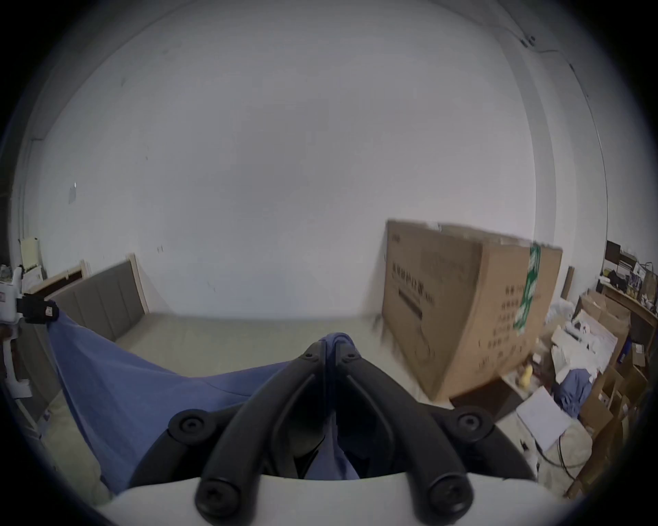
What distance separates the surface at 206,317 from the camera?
It's about 93.7 cm away.

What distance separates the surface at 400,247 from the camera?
It's about 78.5 cm away.

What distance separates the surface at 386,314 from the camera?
It's about 96.4 cm away.

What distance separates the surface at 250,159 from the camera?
It's about 78.5 cm away.

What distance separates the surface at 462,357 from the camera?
It's about 40.2 cm away.

